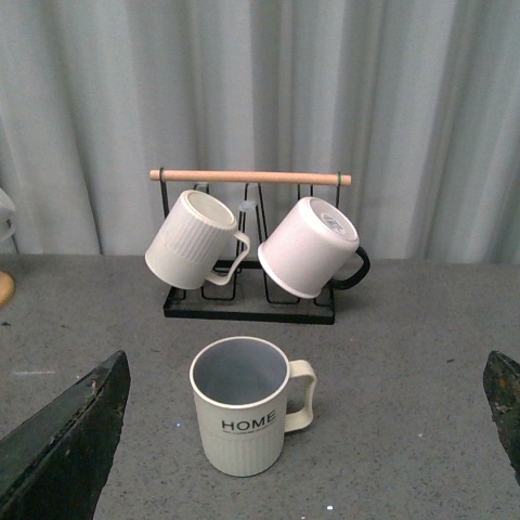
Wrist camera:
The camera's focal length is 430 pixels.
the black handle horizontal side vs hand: Right.
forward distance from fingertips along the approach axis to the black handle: 37.9 centimetres.
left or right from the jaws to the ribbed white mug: Left.
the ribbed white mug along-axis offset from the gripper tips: 36.5 centimetres.
